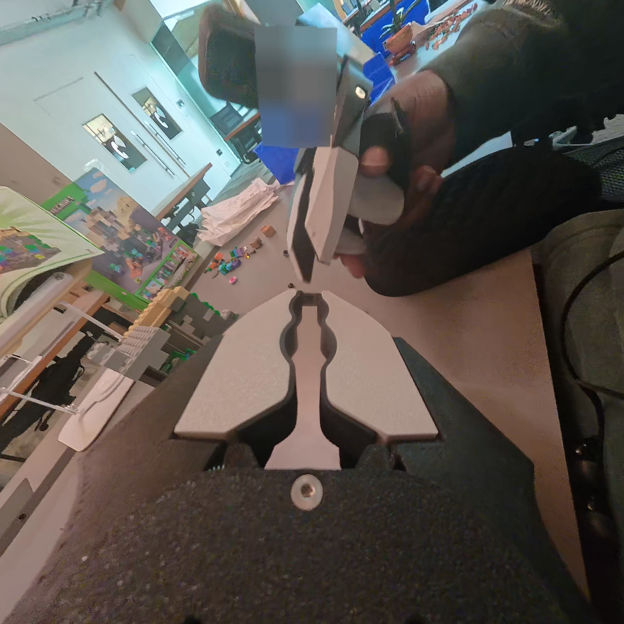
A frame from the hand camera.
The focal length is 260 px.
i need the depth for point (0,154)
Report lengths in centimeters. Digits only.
362.6
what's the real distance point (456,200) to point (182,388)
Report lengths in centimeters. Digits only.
26.9
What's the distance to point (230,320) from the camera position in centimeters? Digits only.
36.8
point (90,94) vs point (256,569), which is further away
point (90,94)
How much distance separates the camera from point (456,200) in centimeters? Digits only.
24.2
